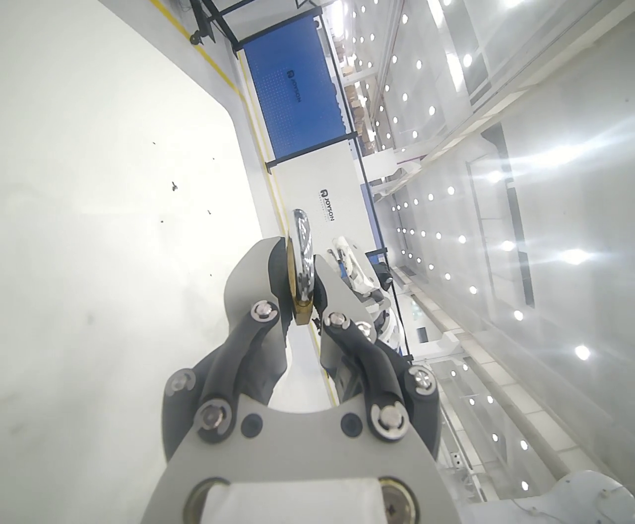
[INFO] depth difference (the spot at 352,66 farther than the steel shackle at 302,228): 5.66m
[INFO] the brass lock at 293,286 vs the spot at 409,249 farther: the spot at 409,249
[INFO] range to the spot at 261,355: 0.08m
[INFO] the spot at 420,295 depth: 6.60m
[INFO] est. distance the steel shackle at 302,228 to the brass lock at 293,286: 0.03m
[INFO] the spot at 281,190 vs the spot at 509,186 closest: the spot at 281,190
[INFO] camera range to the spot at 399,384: 0.07m
